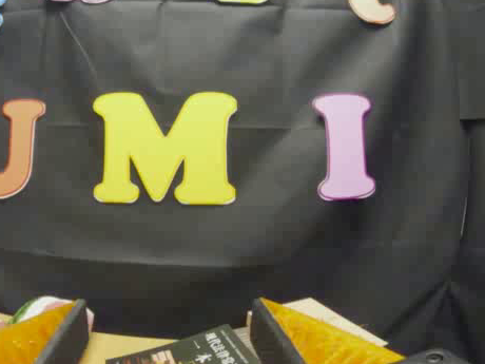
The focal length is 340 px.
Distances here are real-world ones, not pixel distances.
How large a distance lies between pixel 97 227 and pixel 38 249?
0.624 feet

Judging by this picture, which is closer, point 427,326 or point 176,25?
point 176,25

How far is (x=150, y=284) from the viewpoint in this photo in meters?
0.809

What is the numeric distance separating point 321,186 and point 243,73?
15.13 inches

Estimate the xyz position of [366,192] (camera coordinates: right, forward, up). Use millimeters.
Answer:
(339, 883, -38)

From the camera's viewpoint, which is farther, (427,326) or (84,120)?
(427,326)

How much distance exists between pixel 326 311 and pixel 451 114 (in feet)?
2.542

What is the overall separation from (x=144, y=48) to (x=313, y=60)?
451mm

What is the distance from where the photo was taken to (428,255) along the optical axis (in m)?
0.917

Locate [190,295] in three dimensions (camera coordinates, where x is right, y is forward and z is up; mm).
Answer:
(-123, 827, -336)

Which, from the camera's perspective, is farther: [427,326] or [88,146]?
[427,326]

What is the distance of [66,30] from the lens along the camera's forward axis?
742mm

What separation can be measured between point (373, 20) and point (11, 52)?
107.7cm

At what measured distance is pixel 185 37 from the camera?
797 millimetres

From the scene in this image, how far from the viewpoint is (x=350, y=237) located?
0.886 meters

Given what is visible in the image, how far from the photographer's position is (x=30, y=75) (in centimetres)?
73.7

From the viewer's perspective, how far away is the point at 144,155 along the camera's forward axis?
0.803 metres

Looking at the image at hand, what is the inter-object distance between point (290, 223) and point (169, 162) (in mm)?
351

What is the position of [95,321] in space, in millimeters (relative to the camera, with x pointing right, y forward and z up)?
(-379, 795, -450)

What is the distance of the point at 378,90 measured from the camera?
2.854ft

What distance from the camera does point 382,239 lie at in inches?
35.39
